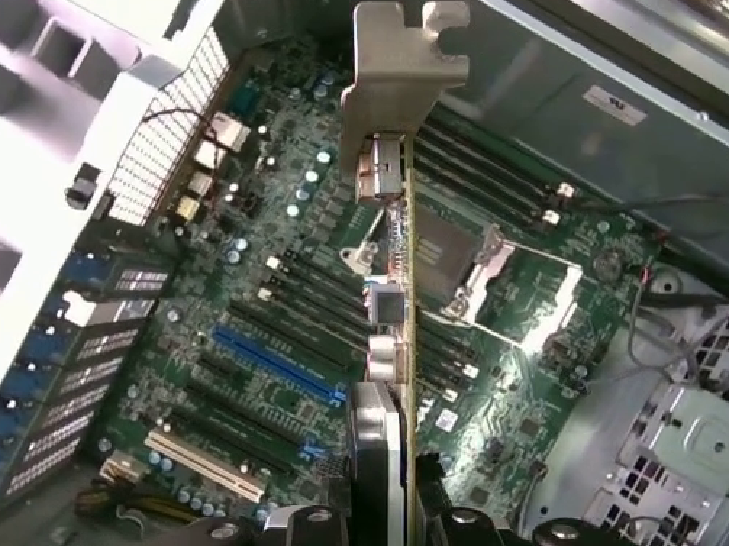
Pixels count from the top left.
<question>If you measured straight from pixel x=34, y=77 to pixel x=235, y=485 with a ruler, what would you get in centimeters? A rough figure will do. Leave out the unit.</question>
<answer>31</answer>
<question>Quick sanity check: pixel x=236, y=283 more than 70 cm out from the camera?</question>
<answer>no</answer>
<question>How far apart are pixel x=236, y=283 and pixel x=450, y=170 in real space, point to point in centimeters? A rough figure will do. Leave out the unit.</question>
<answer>16</answer>
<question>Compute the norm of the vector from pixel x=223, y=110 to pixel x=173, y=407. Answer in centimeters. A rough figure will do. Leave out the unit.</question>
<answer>20</answer>
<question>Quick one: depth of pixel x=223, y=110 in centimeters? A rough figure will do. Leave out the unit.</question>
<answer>37</answer>
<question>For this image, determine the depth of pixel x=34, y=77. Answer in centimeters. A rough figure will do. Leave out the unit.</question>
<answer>39</answer>
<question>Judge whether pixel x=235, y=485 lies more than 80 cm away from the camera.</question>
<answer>no</answer>
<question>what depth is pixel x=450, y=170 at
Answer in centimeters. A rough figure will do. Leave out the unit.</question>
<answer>39</answer>
